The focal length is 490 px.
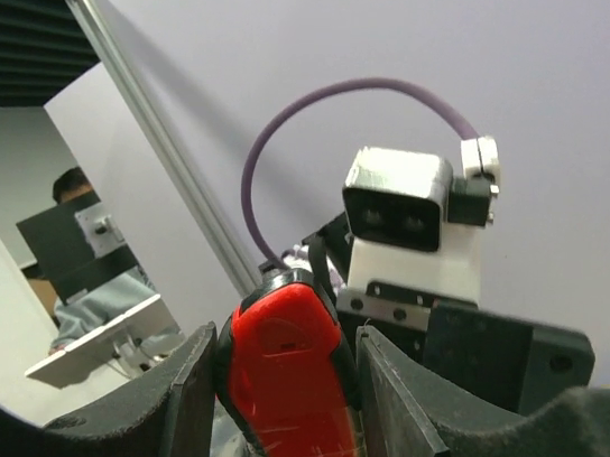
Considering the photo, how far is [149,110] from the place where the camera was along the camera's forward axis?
80.6 cm

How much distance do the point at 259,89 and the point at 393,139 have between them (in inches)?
8.55

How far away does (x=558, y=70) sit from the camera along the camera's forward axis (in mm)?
617

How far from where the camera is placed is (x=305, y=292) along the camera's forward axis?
0.114m

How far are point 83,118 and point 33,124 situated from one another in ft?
8.673

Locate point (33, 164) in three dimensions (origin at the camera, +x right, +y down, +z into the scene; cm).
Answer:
(-169.2, -40.1, 298.2)

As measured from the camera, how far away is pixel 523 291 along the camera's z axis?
0.706m

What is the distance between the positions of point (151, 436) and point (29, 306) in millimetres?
2684

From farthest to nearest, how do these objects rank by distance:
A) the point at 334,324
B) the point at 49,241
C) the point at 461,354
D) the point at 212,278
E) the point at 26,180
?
the point at 26,180 > the point at 49,241 > the point at 212,278 > the point at 461,354 > the point at 334,324

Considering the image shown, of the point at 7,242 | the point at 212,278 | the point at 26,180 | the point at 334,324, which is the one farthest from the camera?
the point at 26,180

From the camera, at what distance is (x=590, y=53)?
60.3 centimetres

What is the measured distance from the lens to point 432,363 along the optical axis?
208 millimetres

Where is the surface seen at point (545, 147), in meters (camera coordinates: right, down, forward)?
(0.318, -0.107, 0.646)

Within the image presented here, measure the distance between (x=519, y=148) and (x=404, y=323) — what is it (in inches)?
20.35

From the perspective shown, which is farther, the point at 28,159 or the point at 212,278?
the point at 28,159

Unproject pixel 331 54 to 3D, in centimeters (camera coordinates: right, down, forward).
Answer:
(3.7, -24.9, 69.6)

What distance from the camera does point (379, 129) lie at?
0.702m

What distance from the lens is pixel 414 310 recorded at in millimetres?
222

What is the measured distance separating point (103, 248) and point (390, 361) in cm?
99.8

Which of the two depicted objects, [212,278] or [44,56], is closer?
[212,278]

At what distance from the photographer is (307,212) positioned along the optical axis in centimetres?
77.3

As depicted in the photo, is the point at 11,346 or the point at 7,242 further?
the point at 7,242

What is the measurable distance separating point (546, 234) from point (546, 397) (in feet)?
1.802
